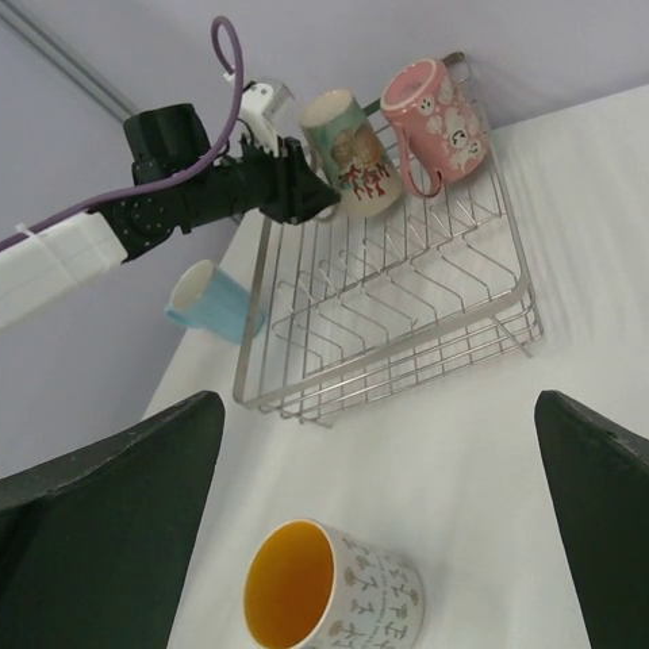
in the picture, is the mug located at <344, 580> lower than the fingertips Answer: Yes.
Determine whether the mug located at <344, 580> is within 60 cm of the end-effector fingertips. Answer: Yes.
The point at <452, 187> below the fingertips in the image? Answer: No.
